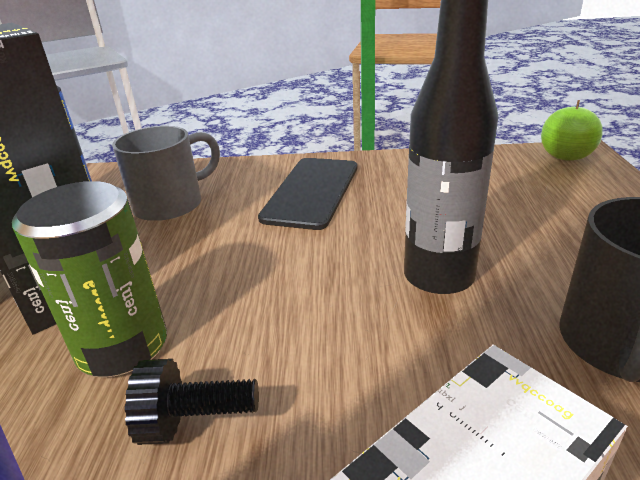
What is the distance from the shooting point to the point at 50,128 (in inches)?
13.29

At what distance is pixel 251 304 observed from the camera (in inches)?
15.86

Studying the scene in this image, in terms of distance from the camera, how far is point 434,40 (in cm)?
203.5

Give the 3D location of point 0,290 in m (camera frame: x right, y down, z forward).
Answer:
(-0.281, 0.044, 0.438)

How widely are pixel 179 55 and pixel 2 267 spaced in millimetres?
2899

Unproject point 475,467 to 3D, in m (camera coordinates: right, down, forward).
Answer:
(0.059, 0.087, 0.190)

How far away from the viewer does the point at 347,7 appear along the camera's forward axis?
11.123ft

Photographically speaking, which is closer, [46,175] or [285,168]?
[46,175]

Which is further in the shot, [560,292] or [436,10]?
[436,10]

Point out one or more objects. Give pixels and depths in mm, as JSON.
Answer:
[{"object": "phone", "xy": [309, 194], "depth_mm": 541}, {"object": "mug", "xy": [162, 171], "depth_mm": 501}]

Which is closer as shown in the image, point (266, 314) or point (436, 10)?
point (266, 314)

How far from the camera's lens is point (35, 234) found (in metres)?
0.280

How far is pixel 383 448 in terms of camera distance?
199mm

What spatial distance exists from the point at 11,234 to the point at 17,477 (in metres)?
0.251

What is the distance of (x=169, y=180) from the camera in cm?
50.9

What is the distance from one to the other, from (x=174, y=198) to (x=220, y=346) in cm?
21.3

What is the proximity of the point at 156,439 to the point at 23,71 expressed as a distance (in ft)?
0.791

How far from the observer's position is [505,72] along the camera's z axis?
322.9 cm
